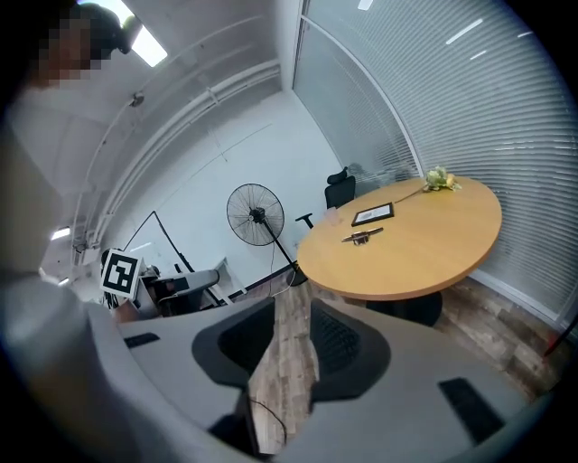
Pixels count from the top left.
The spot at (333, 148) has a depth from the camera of 1.57 m.
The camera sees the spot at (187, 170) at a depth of 1.80 m.
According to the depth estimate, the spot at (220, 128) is 1.70 m from the camera.
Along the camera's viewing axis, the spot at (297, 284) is 1.65 m out.
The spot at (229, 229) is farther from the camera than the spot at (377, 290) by 1.74 m.
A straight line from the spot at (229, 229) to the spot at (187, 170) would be 1.23 m long.
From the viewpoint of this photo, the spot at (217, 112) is 1.64 m away.
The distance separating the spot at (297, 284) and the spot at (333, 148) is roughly 1.81 m.
